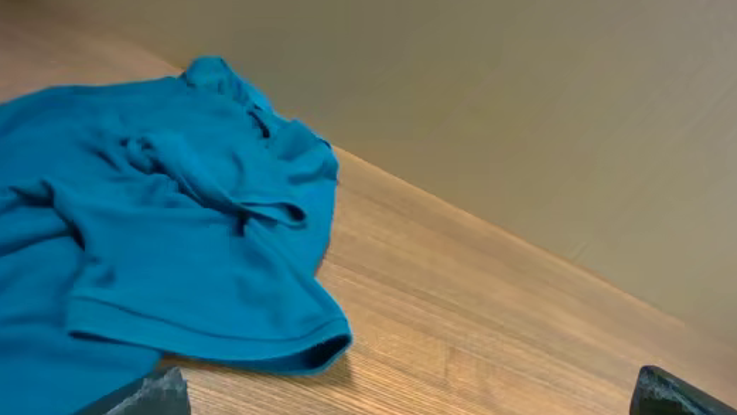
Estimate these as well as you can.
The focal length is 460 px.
### How far do I shift left or right to line up with the garment @ [147, 190]? A rough figure will do.
Left 0.19 metres

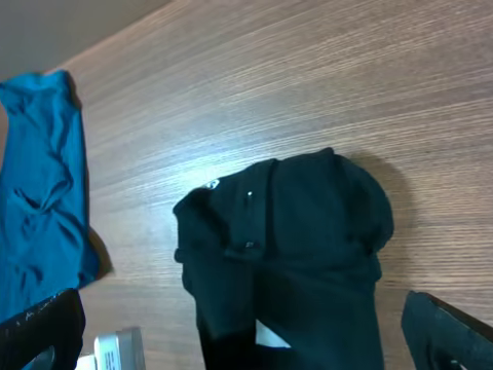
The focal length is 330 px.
### How far do I shift left or right to line up with the black garment @ [285, 231]? A rough figure will do.
Right 0.03 metres

